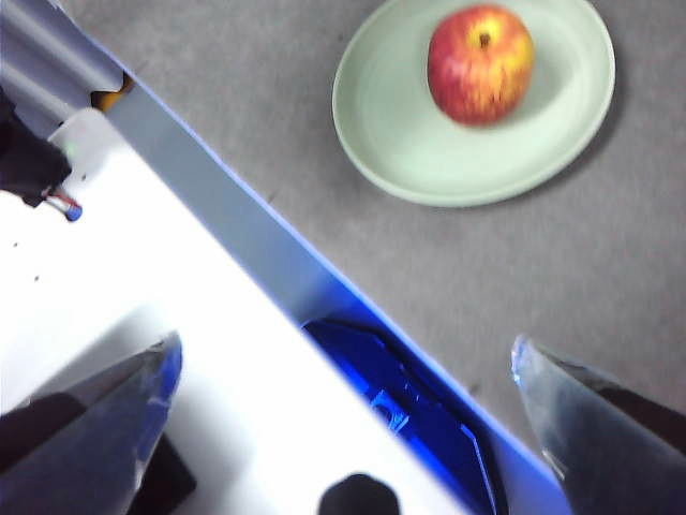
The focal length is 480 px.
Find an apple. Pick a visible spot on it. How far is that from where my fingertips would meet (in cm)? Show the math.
Where the fingertips would meet: pixel (351, 349), depth: about 13.4 cm
Apple: pixel (481, 63), depth: about 30.5 cm
Forward = object depth - fingertip depth = 30.5 - 13.4 = 17.1 cm
Right of the fingertips: about 8.2 cm
Down from the fingertips: about -14.7 cm
Distance = sqrt(forward^2 + right^2 + down^2) = sqrt(17.1^2 + 8.2^2 + (-14.7)^2) = 24.0 cm
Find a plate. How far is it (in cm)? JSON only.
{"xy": [407, 150], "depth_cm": 37.5}
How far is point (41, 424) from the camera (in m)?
0.083
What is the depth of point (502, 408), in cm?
30.6
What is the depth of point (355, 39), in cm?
40.4
